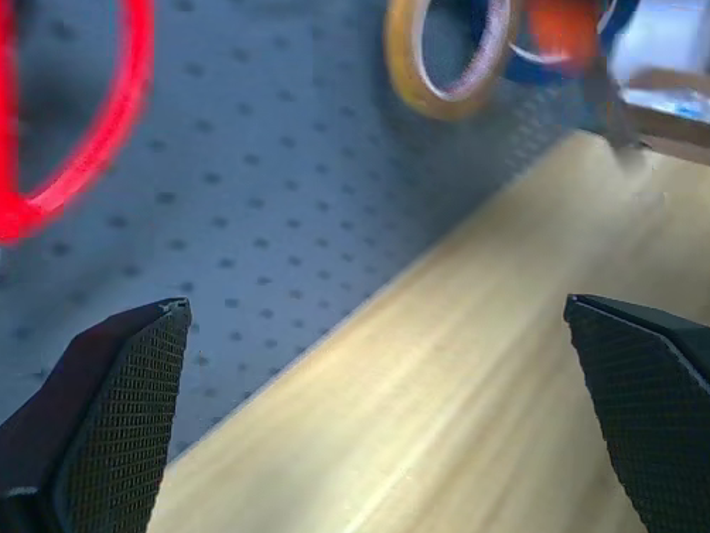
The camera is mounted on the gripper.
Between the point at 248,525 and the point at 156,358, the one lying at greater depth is the point at 248,525.
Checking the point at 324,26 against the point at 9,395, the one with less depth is the point at 9,395.
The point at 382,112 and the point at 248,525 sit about 22.9 cm from each other.
